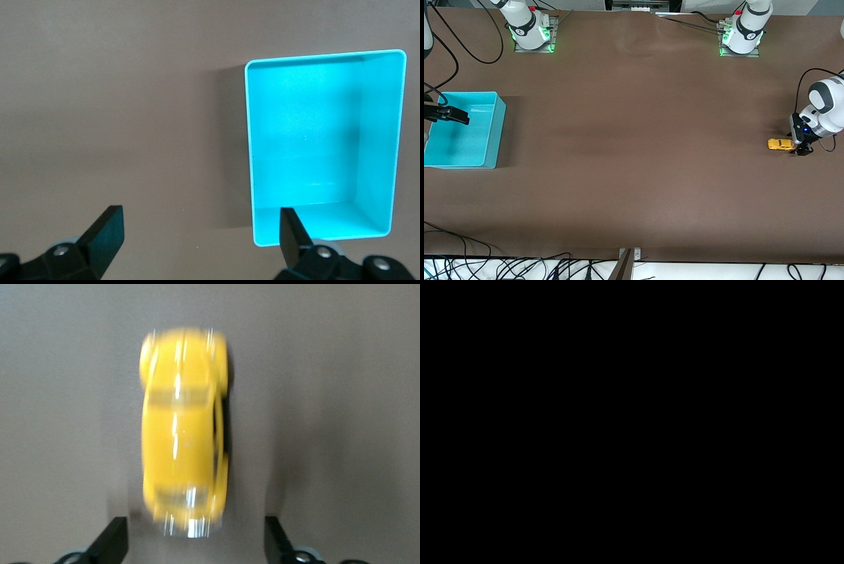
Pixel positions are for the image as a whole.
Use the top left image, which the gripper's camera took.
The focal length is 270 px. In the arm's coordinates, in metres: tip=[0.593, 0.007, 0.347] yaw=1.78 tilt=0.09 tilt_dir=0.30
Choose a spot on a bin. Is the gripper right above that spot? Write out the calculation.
Bin: pixel (395, 149)
Spot straight below the gripper: (212, 109)
Error right in the picture ≈ 0.299 m
Error up in the picture ≈ -0.055 m
Picture right, in the arm's axes = (cos(yaw), sin(yaw)) = (cos(1.78), sin(1.78)) = (-0.208, 0.978)
Picture up, in the arm's axes = (-sin(yaw), cos(yaw)) = (-0.978, -0.208)
Move = error right × picture right + error up × picture up = 0.299 × (-0.208, 0.978) + (-0.055) × (-0.978, -0.208) = (-0.008, 0.304) m
Goal = tip + move = (0.593, 0.007) + (-0.008, 0.304) = (0.585, 0.311) m
Distance to move = √((-0.008)² + 0.304²) = 0.304 m
Lined up (within 0.02 m)? 0.304 ≥ 0.02, so no
